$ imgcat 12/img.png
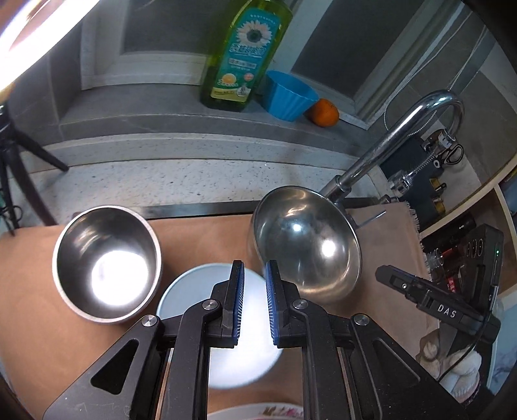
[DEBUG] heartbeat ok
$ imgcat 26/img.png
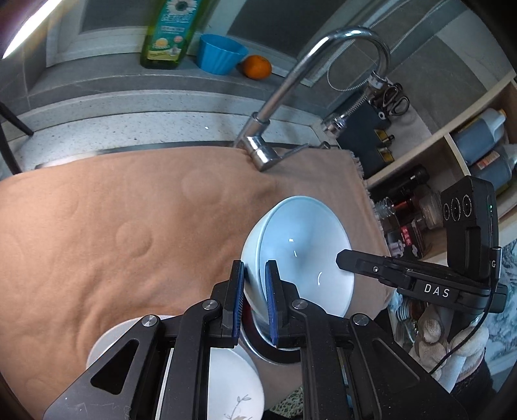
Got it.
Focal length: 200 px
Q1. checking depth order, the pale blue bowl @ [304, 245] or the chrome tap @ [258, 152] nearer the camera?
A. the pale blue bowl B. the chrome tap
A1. A

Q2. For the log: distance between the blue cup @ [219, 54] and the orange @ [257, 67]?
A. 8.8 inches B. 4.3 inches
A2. B

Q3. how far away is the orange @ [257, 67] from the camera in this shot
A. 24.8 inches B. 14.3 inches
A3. B

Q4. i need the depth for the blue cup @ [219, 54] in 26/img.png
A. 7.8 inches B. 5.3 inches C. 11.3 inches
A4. C

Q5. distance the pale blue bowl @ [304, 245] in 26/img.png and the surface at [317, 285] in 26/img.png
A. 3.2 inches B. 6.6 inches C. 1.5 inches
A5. C

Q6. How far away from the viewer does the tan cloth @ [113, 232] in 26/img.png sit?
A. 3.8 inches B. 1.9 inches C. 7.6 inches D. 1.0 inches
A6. C

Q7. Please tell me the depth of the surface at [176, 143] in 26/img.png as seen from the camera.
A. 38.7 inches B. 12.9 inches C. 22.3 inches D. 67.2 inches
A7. B

